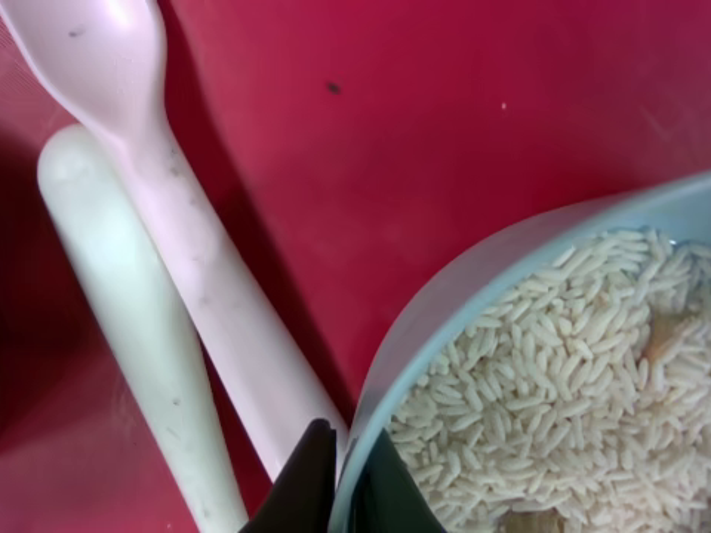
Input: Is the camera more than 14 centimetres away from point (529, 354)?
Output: no
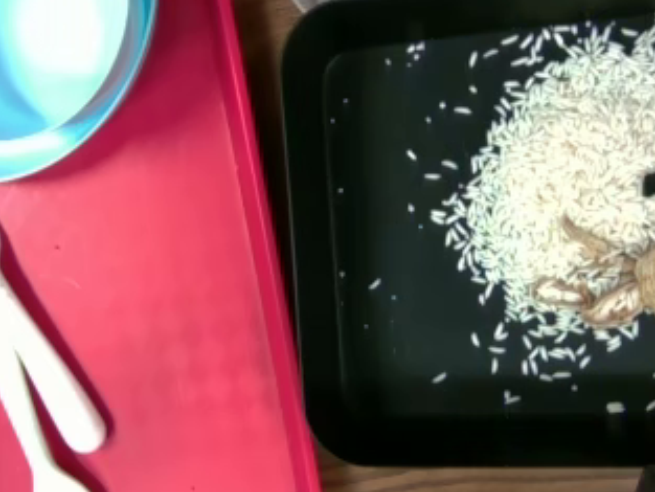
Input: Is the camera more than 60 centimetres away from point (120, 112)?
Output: no
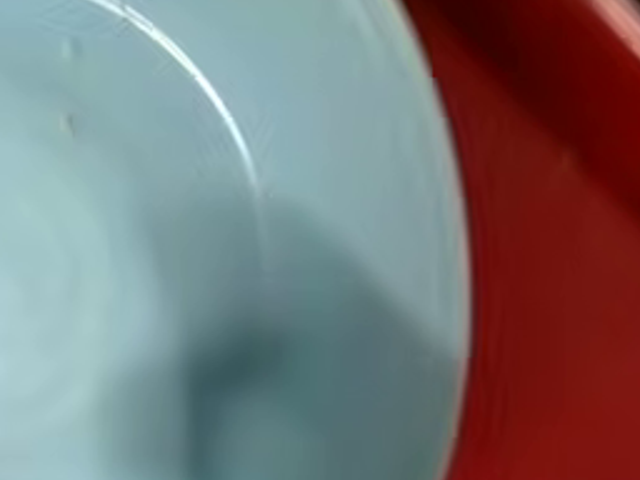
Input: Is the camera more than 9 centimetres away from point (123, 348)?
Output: yes
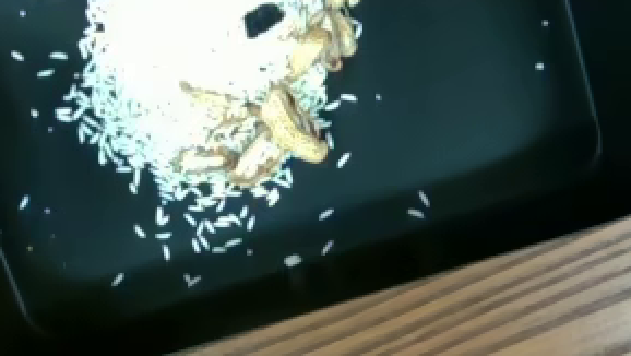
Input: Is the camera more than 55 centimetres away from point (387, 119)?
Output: no
